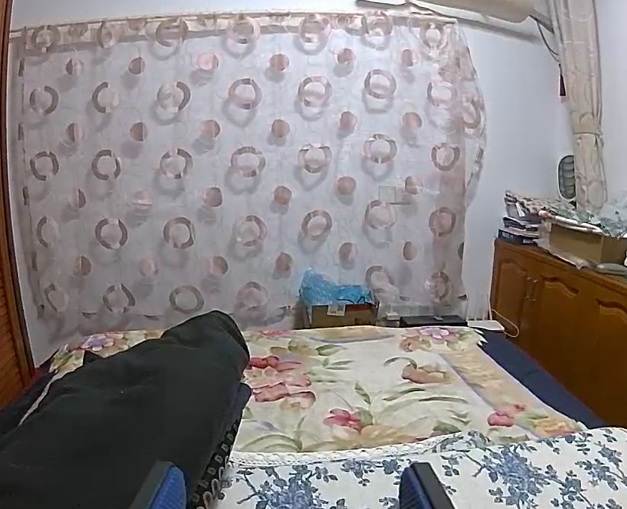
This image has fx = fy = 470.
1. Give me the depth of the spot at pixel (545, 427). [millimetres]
About 931 millimetres.
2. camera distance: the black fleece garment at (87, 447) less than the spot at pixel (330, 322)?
Yep.
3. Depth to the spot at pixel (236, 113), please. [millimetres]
About 2006 millimetres.
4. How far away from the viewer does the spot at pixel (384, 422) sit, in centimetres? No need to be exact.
About 97 centimetres.
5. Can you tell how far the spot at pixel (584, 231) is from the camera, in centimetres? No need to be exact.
About 166 centimetres.
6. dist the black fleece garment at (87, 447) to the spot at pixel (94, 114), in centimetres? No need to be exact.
About 201 centimetres.
